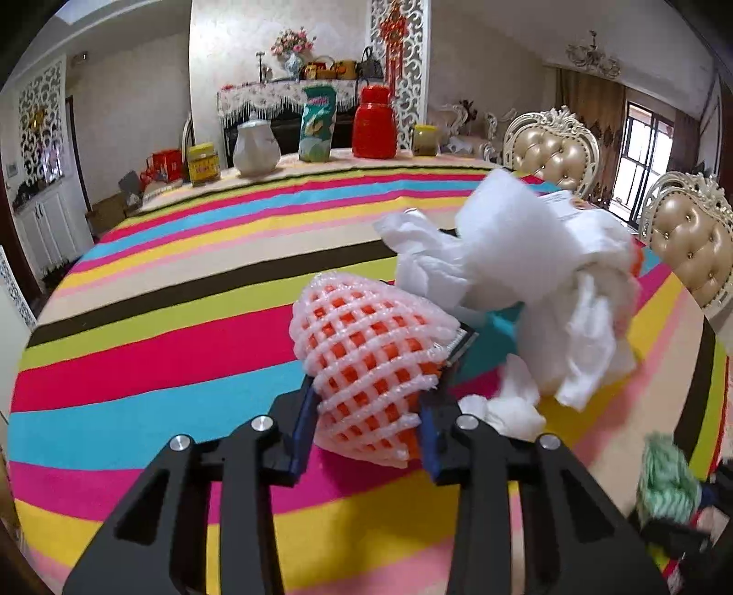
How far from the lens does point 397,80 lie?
2.005 m

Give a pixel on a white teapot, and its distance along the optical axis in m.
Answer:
(255, 149), 0.572 m

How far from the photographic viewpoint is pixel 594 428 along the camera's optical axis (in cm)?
14.2

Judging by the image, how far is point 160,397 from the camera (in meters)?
0.159

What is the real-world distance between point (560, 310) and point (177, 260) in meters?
0.410

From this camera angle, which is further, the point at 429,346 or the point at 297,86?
the point at 297,86

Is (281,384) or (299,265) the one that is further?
(299,265)

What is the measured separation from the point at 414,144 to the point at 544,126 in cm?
80.5

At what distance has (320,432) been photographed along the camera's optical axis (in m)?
0.108

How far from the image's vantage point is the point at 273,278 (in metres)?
0.281

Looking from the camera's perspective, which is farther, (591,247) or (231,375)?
(231,375)

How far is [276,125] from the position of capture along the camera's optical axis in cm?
193.6

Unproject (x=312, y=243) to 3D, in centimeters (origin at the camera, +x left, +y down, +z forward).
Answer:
(6.8, -7.0, 34.0)

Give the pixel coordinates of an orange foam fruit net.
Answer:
(366, 348)

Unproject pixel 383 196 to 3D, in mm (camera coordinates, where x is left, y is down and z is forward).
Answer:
(-29, -187, 485)

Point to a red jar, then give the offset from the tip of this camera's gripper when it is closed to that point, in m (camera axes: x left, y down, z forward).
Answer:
(374, 121), offset (-0.021, -0.556, 0.573)

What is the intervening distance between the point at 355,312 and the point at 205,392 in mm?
140

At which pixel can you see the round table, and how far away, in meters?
(161,365), 0.182 meters

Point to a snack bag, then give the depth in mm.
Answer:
[317, 123], 660 mm

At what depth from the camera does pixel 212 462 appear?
6.3cm

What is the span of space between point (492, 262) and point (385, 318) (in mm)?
75

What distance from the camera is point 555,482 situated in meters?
0.048
